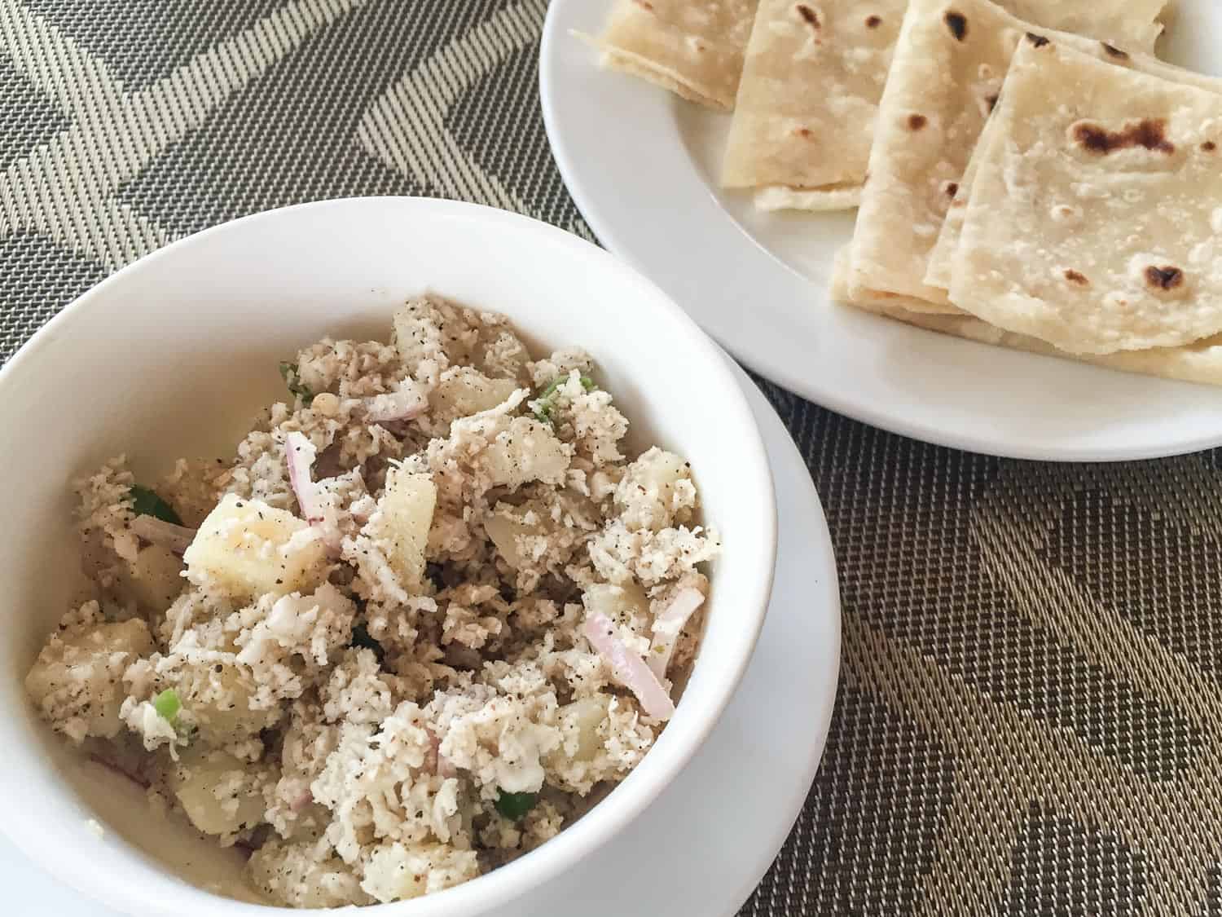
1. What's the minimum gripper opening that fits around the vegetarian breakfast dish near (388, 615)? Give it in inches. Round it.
4 inches
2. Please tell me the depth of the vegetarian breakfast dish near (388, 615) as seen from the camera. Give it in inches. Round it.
9 inches
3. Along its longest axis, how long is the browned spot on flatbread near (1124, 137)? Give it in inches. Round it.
1 inch
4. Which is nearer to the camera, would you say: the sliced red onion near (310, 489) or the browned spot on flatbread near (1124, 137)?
The sliced red onion
